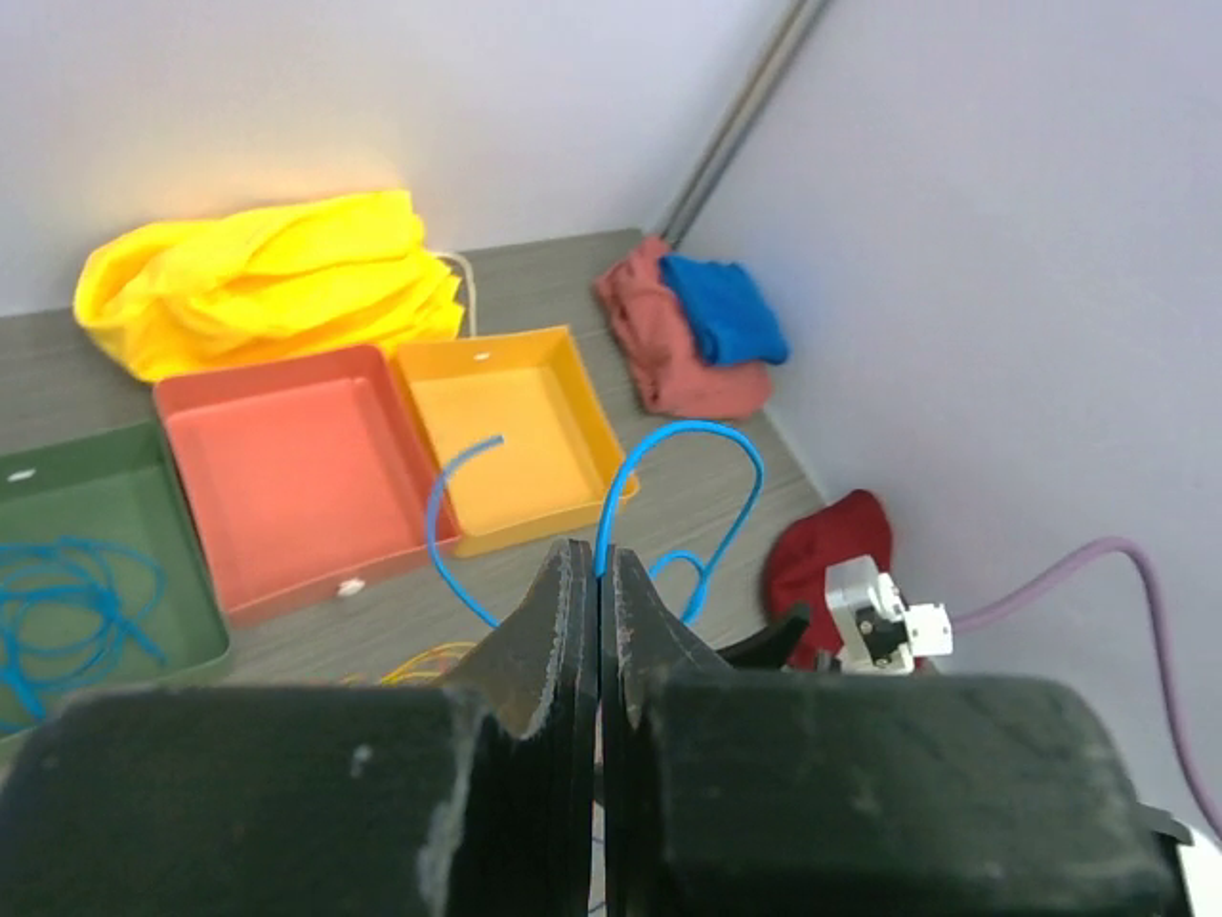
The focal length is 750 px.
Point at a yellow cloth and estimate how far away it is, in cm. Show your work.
Pixel: (260, 285)
Endpoints: (75, 316), (444, 264)
Apparent size = √((444 - 75)² + (316 - 264)²) = 373 px
Physical size ≈ 30.6 cm
Depth = focal length × physical size / apparent size = 750 × 30.6 / 373 = 61.5 cm
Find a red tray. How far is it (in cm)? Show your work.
Pixel: (308, 469)
Endpoints: (191, 507), (416, 435)
Apparent size = √((416 - 191)² + (507 - 435)²) = 236 px
Physical size ≈ 18.8 cm
Depth = focal length × physical size / apparent size = 750 × 18.8 / 236 = 59.7 cm
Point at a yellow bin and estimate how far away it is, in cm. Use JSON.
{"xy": [520, 386], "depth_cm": 79.9}
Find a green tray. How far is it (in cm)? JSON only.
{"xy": [107, 486], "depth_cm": 59.3}
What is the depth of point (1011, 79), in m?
0.654
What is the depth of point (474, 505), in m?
0.707
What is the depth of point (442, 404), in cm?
74.9
